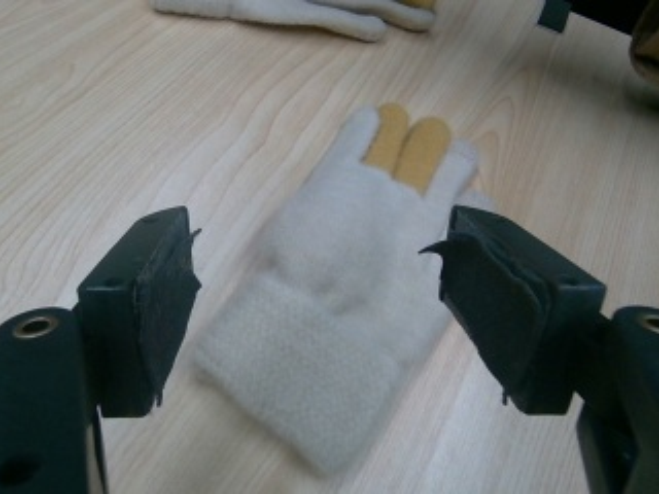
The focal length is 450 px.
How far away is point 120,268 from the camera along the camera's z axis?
0.076 meters

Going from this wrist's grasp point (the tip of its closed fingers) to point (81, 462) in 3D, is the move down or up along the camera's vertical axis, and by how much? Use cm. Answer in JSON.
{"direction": "down", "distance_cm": 2.2}

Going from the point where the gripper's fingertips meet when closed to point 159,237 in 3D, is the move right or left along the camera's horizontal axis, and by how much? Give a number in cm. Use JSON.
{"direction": "left", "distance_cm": 3.4}

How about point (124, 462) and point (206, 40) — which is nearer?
point (124, 462)

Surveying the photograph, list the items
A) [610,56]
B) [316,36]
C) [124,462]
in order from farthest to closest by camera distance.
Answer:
[610,56], [316,36], [124,462]

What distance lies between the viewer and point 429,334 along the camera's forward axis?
0.206 m

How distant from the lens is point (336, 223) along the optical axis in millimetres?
196

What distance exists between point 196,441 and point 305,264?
0.266 ft

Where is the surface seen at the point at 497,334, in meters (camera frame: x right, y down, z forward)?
(0.032, 0.017, 0.089)

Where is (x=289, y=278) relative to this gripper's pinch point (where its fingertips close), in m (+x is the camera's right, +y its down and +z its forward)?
(-0.016, 0.011, 0.072)

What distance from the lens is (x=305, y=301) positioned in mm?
183

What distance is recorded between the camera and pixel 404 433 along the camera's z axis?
0.185 meters

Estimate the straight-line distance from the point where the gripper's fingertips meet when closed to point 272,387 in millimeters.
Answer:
79

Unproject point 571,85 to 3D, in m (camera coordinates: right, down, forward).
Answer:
(0.170, -0.115, 0.332)

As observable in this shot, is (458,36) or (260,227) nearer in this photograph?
(260,227)

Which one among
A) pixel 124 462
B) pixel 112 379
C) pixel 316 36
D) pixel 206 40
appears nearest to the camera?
pixel 112 379

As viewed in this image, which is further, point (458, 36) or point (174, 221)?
point (458, 36)

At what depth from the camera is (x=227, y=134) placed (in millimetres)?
248

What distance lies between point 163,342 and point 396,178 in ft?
0.568

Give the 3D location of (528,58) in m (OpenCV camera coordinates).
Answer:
(0.144, -0.138, 0.340)

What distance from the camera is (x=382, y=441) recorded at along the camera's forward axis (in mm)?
182

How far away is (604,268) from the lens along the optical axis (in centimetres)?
25.0

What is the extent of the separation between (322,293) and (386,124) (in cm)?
11.8

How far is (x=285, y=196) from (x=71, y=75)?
0.493 ft

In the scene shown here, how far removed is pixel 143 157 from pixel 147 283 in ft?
0.580

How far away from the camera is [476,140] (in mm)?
283

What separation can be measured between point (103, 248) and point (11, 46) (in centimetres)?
16.1
